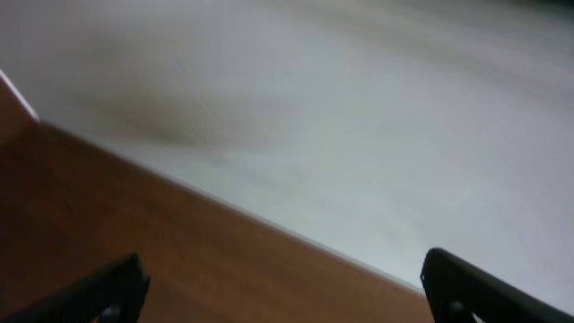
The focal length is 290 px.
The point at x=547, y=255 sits 0.295 meters from the camera.
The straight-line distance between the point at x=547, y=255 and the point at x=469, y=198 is 0.108 meters.
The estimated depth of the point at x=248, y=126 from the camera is 0.336 meters.
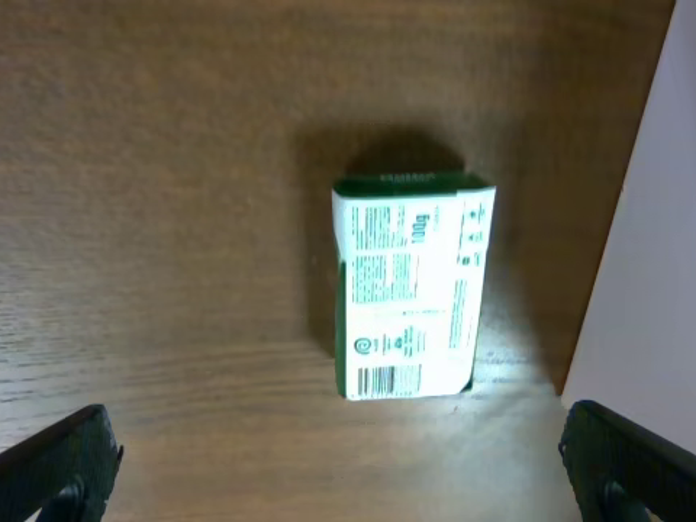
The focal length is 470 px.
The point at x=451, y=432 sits 0.241 meters from the camera.
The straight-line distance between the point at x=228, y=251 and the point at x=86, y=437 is 0.109 meters.
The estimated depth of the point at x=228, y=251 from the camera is 0.187 meters.
